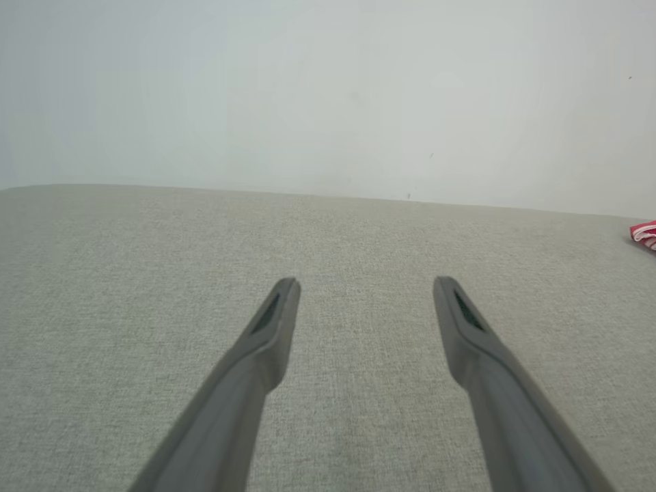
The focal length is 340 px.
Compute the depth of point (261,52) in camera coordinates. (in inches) About 21.4 inches.
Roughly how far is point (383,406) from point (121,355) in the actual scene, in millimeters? 148 millimeters or so.
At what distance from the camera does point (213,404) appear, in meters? Maybe 0.065 meters.
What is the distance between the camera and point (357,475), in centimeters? Somewhere near 15.3 centimeters.
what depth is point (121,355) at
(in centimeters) 19.7 centimeters, roughly.
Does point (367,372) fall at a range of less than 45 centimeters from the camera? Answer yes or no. Yes.
